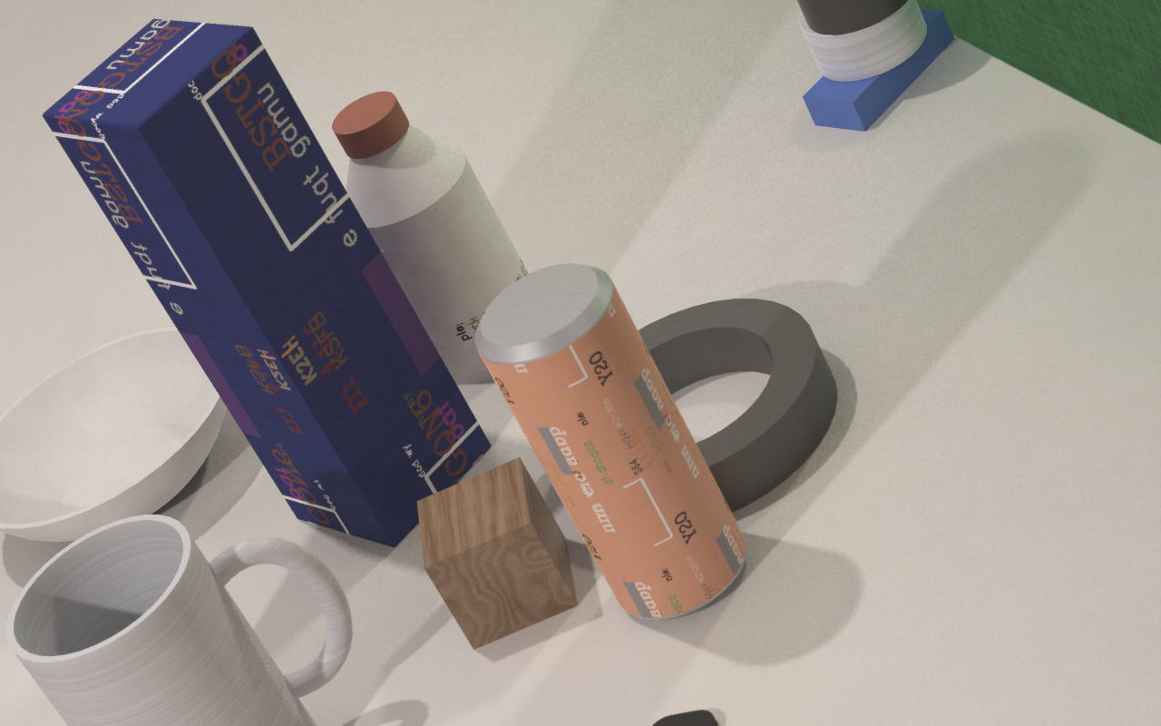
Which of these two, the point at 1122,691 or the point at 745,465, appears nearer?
the point at 1122,691

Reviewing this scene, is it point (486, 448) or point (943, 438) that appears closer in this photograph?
point (943, 438)

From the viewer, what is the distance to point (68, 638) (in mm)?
1009

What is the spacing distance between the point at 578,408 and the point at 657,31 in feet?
1.554

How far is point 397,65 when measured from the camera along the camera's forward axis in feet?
4.810

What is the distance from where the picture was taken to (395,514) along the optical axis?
3.620 ft

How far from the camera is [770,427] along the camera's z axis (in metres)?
1.021

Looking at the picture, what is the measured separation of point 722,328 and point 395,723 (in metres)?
0.210

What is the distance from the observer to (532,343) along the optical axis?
92.4 centimetres

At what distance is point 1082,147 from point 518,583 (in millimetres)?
310

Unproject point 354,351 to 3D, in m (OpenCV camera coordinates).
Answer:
(-0.090, -0.005, 1.077)

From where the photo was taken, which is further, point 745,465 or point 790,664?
point 745,465

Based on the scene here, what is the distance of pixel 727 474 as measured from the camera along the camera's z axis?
3.350ft

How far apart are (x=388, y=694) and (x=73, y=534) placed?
213mm

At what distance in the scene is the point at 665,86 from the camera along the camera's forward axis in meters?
1.320

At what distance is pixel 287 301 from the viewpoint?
3.448 ft

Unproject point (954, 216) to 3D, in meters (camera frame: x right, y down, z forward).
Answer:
(0.156, -0.061, 1.125)
